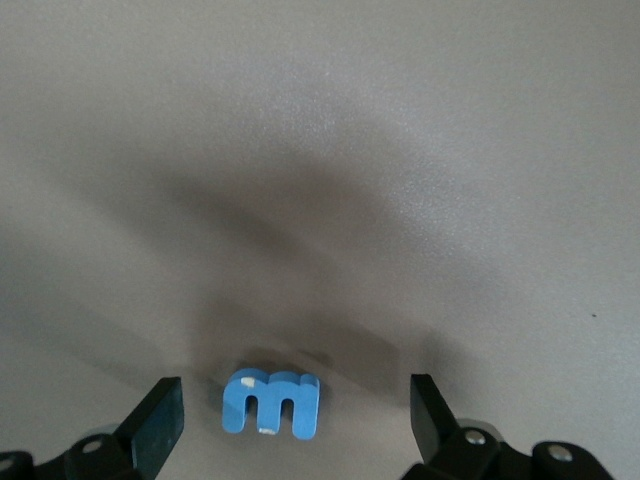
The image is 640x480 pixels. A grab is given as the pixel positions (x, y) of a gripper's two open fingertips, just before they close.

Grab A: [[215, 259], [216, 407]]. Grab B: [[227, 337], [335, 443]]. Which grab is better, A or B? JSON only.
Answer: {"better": "B", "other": "finger_hits_object"}

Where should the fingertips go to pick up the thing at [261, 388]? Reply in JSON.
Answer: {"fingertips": [[271, 448], [273, 342]]}

